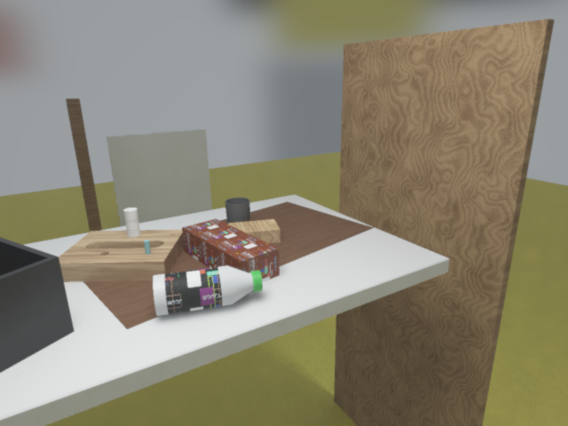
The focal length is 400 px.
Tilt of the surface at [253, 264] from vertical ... 0 degrees
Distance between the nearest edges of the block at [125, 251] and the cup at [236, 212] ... 10 centimetres
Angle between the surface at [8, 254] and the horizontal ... 90 degrees
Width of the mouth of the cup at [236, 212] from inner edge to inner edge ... 5 centimetres
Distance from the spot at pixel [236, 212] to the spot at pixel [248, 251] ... 21 centimetres
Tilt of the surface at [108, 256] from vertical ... 87 degrees
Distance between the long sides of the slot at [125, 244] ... 3 centimetres
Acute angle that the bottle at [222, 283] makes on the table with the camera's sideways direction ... 15 degrees
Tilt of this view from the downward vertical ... 72 degrees
